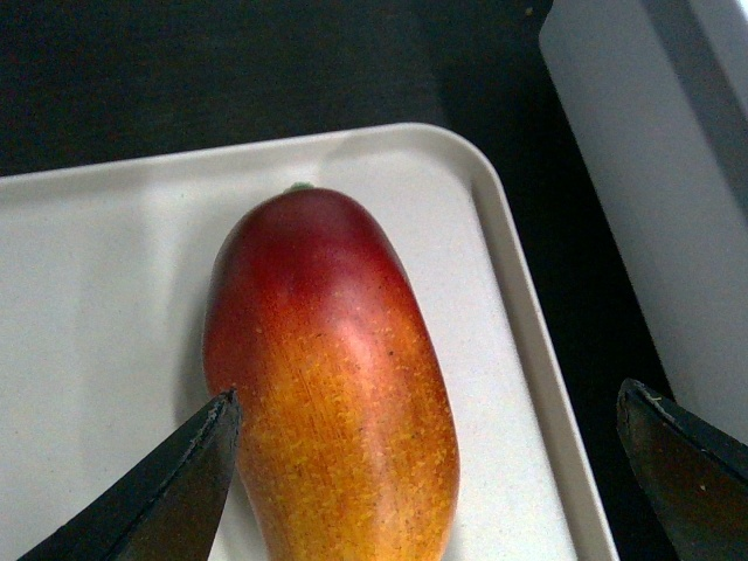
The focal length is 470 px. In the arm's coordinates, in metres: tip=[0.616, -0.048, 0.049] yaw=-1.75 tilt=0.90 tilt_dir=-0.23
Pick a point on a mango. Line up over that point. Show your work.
Mango: pixel (333, 387)
Where the gripper would land: (420, 403)
Offset right in the image: about -0.020 m
Offset up in the image: about 0.003 m
Image right, in the arm's axes = (cos(yaw), sin(yaw)) = (cos(-1.75), sin(-1.75)) = (-0.178, -0.984)
Image up, in the arm's axes = (-sin(yaw), cos(yaw)) = (0.984, -0.178)
Move = offset right * image right + offset up * image up = -0.020 * (-0.178, -0.984) + 0.003 * (0.984, -0.178) = (0.007, 0.019) m
New position = tip + move = (0.616, -0.048) + (0.007, 0.019) = (0.623, -0.029) m
Distance to move = sqrt(0.007^2 + 0.019^2) = 0.02025 m
Lined up already (within 0.02 m)? 0.02025 >= 0.02, so no
